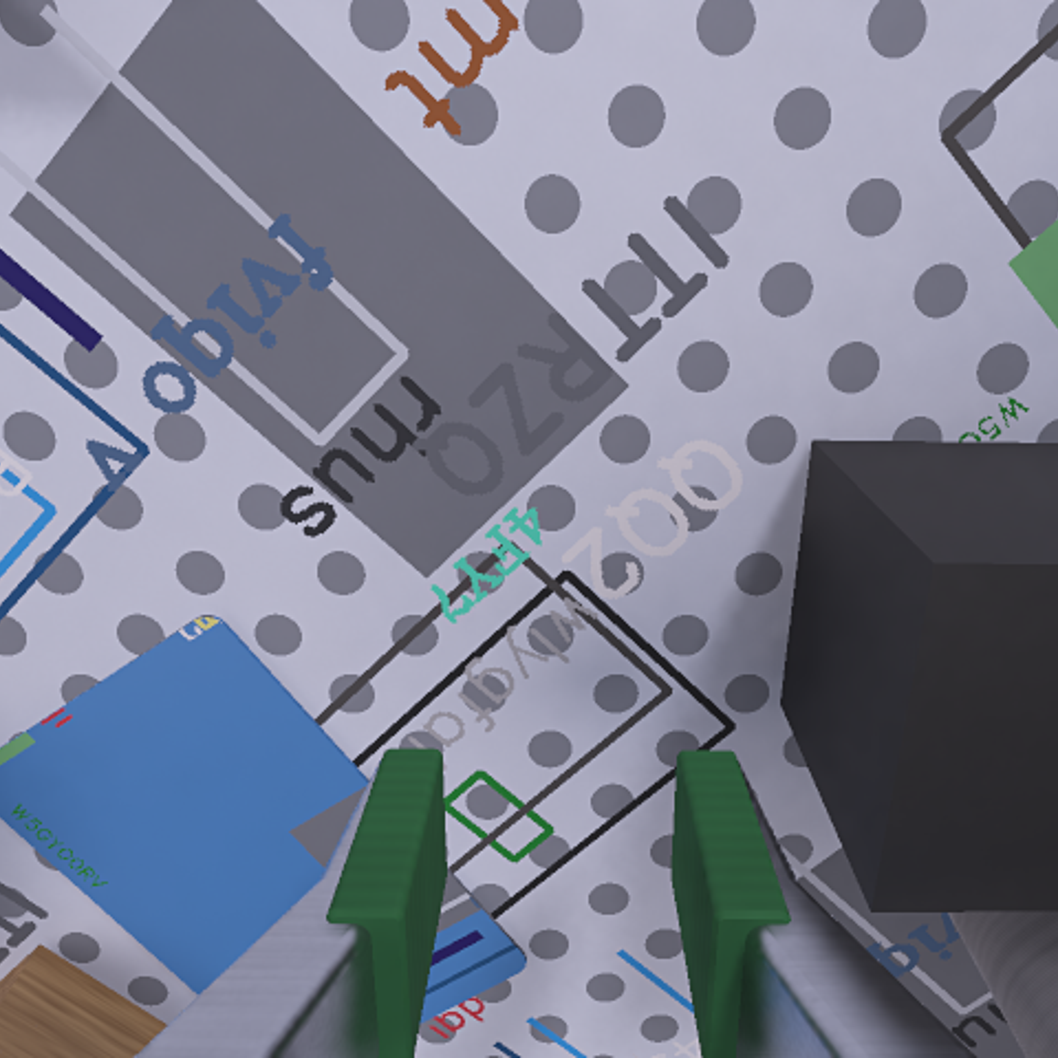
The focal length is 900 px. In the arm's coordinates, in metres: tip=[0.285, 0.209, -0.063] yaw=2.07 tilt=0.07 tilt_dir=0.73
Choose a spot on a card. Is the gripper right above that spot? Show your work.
Card: pixel (206, 812)
Where the gripper would land: (557, 682)
Gap right in the picture ≈ -0.058 m
Gap up in the picture ≈ -0.024 m
Picture right, in the arm's axes = (cos(yaw), sin(yaw)) = (cos(2.07), sin(2.07)) = (-0.479, 0.878)
Picture up, in the arm's axes = (-sin(yaw), cos(yaw)) = (-0.878, -0.479)
Move = gap right × picture right + gap up × picture up = -0.058 × (-0.479, 0.878) + (-0.024) × (-0.878, -0.479) = (0.049, -0.039) m
New position = tip + move = (0.285, 0.209) + (0.049, -0.039) = (0.334, 0.170) m
Length of the move = √(0.049² + (-0.039)²) = 0.063 m
Lined up (within 0.02 m)? 0.063 ≥ 0.02, so no
